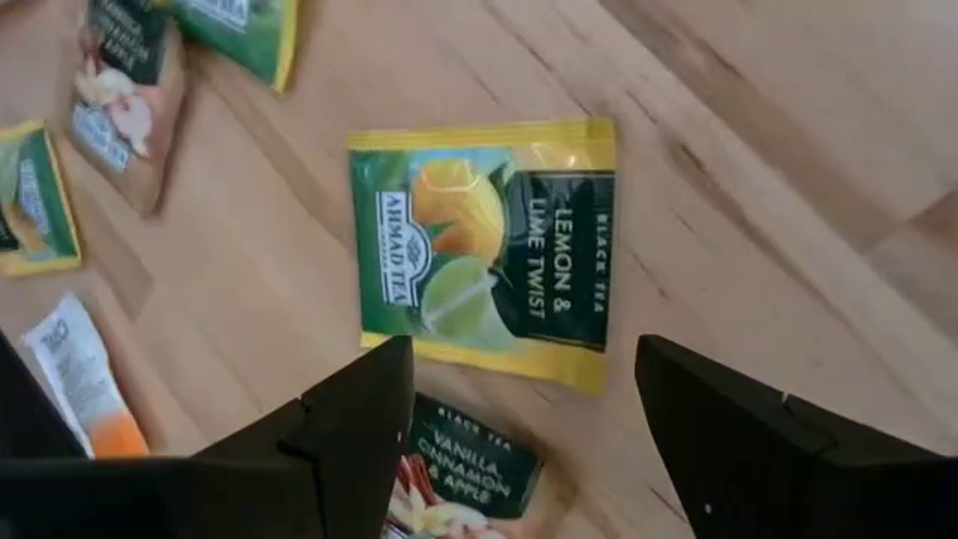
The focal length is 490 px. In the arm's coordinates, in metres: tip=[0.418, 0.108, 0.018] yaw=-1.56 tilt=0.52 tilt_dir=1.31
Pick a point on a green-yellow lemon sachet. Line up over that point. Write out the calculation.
Green-yellow lemon sachet: pixel (484, 199)
Where the gripper would land: (568, 328)
Gap right in the picture ~ -0.025 m
Gap up in the picture ~ 0.032 m
Picture right, in the arm's axes = (cos(yaw), sin(yaw)) = (cos(-1.56), sin(-1.56)) = (0.011, -1.000)
Picture up, in the arm's axes = (-sin(yaw), cos(yaw)) = (1.000, 0.011)
Move = gap right * picture right + gap up * picture up = -0.025 * (0.011, -1.000) + 0.032 * (1.000, 0.011) = (0.032, 0.025) m
Goal = tip + move = (0.418, 0.108) + (0.032, 0.025) = (0.450, 0.133) m
Distance to move = sqrt(0.032**2 + 0.025**2) = 0.041 m
Lined up already (within 0.02 m)? 0.041 >= 0.02, so no
